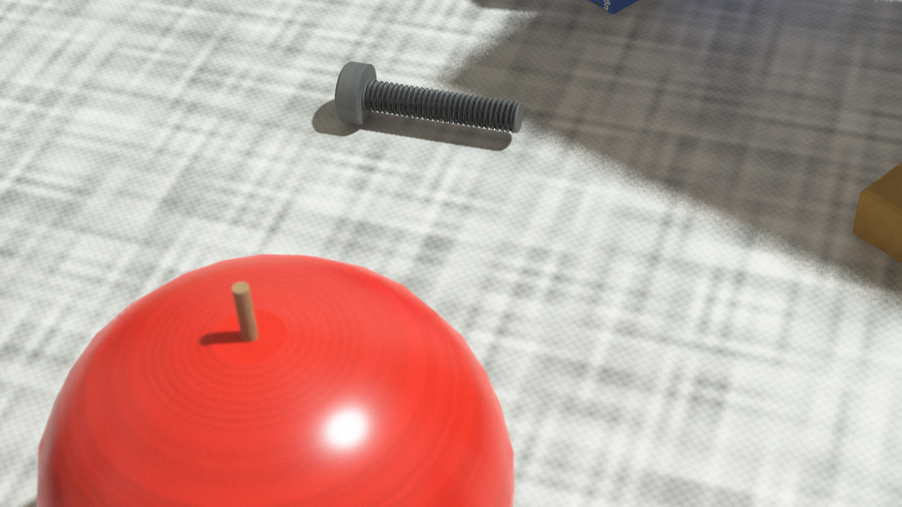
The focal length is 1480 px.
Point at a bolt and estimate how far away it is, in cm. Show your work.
Location: (417, 102)
Edges: (335, 89), (521, 120)
Size in the image = √((521 - 335)² + (120 - 89)²) = 189 px
Real size ≈ 4.6 cm
Depth = focal length · real size / size in the image = 1480 · 4.6 / 189 = 36.0 cm
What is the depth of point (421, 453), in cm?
21.7
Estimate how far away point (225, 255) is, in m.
0.34
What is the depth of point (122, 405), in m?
0.22
